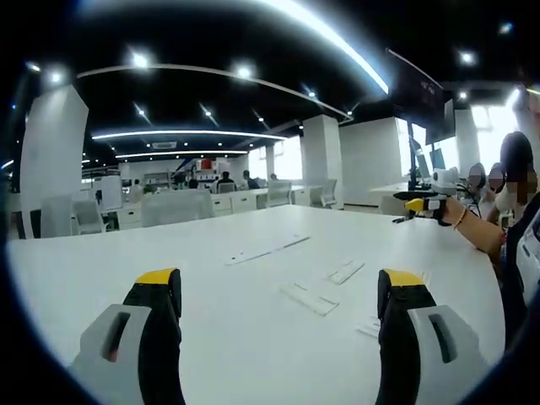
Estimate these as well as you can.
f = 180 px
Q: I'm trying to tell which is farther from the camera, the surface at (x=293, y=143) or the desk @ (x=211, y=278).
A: surface at (x=293, y=143)
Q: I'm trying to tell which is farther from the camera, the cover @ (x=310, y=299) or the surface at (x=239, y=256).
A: surface at (x=239, y=256)
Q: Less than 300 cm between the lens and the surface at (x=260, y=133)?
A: nope
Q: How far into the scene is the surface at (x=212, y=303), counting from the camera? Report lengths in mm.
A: 293
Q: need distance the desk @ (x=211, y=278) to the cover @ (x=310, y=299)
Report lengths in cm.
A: 24.6
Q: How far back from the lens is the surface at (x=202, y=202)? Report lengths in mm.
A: 1010
